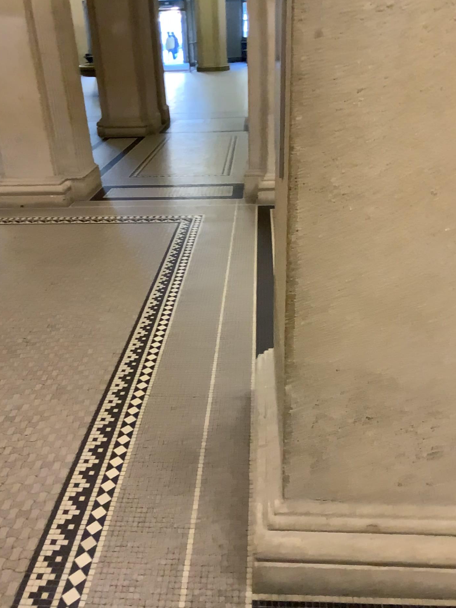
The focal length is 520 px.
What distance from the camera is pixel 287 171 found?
1107 millimetres

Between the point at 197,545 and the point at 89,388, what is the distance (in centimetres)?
105

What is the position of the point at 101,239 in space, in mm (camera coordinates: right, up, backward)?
(-1071, 545, -4385)

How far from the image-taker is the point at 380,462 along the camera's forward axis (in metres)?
1.45

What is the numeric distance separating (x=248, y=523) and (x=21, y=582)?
2.40 feet

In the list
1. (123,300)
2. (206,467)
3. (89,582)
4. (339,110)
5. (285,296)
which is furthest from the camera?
(123,300)

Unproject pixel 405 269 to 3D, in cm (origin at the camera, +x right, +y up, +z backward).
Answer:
(40, 8, -118)

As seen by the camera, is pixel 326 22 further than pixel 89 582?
No

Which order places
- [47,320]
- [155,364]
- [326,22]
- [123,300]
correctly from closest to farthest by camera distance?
[326,22]
[155,364]
[47,320]
[123,300]

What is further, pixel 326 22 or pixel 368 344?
pixel 368 344

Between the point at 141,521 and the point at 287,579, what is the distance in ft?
1.81

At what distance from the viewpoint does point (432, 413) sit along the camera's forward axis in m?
1.35

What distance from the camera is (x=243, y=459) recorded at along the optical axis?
6.80ft

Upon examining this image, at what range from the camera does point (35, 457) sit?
210cm

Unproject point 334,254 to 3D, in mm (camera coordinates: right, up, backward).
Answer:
(240, 112, -1171)

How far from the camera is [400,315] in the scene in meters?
1.23

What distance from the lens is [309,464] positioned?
4.81 ft

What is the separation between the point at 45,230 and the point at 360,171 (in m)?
4.10

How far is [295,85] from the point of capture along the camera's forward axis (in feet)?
3.36

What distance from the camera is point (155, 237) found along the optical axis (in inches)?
172

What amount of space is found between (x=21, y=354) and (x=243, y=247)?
193 centimetres

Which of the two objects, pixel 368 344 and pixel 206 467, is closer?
pixel 368 344

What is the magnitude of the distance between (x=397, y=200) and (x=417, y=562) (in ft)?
3.45
